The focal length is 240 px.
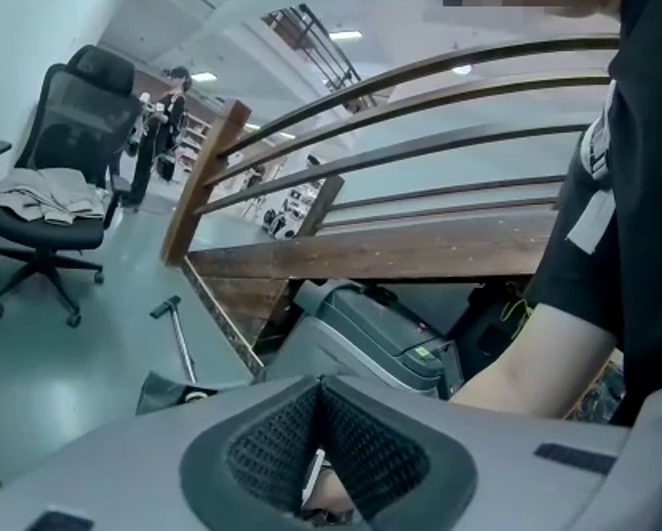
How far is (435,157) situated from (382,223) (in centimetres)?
89.1

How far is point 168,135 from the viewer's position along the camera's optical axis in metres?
2.157

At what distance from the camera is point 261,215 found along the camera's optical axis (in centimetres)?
493.3

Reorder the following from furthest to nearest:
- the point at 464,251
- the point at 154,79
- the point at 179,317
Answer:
the point at 154,79 → the point at 179,317 → the point at 464,251

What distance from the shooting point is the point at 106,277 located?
117.9cm

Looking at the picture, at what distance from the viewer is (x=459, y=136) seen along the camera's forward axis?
71.7 centimetres

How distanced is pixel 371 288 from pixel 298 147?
780 mm

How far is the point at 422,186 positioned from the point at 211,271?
6.825ft

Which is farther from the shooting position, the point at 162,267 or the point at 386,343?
the point at 162,267

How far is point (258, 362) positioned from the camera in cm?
123.0

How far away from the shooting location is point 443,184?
2179 mm

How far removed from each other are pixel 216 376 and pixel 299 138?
128.3 cm

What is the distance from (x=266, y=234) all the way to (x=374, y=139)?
268.2 cm

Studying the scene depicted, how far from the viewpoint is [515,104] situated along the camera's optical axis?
6.170 ft

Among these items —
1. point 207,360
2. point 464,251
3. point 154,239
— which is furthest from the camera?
point 154,239

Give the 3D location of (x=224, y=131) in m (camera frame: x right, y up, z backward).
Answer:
(-0.741, 0.940, -1.470)

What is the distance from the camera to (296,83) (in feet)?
11.563

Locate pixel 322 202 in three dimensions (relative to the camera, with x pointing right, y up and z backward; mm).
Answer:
(-101, 744, -2772)

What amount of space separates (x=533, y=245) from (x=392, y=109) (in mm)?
720

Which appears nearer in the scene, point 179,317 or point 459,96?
point 459,96

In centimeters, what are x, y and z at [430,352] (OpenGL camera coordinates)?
(34.2, -29.8, -77.2)

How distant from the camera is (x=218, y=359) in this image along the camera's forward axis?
4.014 ft

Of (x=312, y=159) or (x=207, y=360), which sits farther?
(x=312, y=159)
